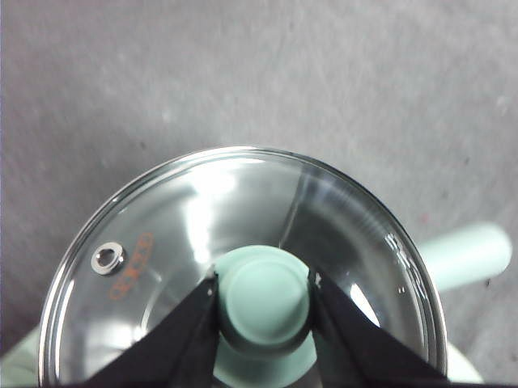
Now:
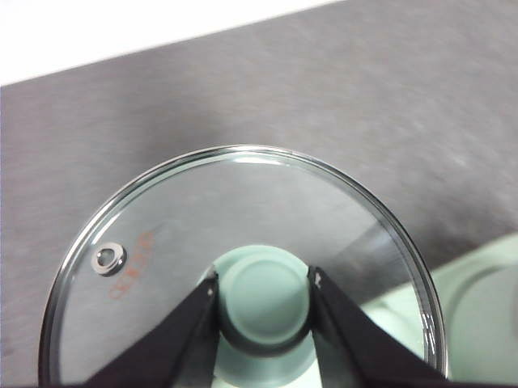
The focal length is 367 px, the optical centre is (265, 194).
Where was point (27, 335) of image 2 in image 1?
out of view
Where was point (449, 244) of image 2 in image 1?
hidden
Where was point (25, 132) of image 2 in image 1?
out of view
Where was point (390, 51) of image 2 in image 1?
[63, 12]
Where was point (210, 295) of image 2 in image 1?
on the gripper
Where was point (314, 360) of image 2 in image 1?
moved
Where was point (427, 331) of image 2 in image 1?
moved
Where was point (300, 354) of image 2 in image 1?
moved
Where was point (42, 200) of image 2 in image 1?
out of view
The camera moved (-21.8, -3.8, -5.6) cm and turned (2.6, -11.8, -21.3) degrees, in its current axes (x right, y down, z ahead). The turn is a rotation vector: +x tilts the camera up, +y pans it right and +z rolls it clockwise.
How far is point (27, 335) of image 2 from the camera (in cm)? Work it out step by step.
Match in image 1: out of view, so can't triangulate
Depth ≈ 31.5 cm
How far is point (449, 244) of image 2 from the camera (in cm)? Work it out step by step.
Match in image 1: hidden, so can't triangulate
Depth ≈ 38.6 cm
